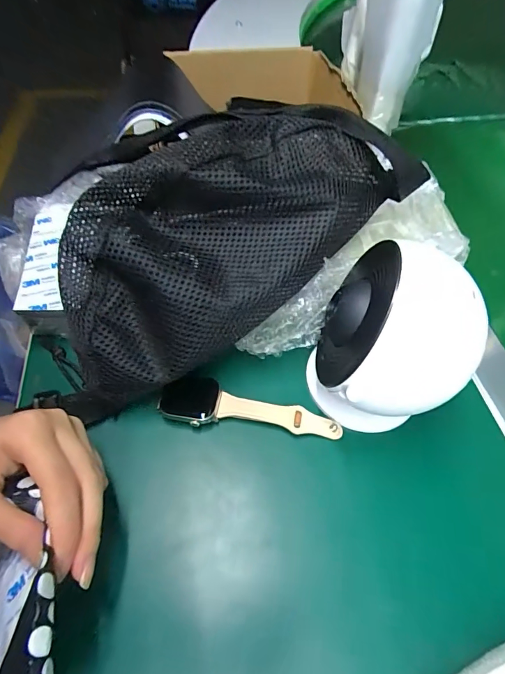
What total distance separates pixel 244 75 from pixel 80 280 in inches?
14.38

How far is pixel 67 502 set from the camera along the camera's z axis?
18.6cm

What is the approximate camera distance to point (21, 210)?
335 mm

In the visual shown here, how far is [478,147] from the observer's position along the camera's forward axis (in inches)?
26.56

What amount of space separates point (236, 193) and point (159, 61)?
327mm

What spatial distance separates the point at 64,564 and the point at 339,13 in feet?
3.590

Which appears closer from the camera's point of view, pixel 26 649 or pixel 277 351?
pixel 26 649

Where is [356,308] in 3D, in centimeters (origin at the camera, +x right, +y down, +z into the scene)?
(6.2, -1.7, 23.5)

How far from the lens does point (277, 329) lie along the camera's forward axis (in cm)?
29.2

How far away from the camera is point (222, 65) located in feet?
1.526

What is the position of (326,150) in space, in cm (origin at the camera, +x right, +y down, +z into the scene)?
(5.1, -12.8, 27.3)

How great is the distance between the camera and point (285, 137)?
26.9 cm

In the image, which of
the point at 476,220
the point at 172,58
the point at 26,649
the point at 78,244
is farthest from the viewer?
the point at 476,220

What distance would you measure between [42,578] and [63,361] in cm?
18.0

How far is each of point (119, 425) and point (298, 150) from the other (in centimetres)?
23.3

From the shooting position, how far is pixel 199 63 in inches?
18.42

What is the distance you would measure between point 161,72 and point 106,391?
0.406 meters

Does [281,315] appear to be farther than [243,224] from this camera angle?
Yes

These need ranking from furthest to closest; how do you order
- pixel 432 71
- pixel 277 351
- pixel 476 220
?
pixel 476 220 → pixel 432 71 → pixel 277 351

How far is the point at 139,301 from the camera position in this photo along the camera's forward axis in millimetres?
260

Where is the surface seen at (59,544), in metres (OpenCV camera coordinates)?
(-0.086, 0.093, 0.177)

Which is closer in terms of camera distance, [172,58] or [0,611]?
[0,611]

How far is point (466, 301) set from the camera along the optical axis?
0.702ft
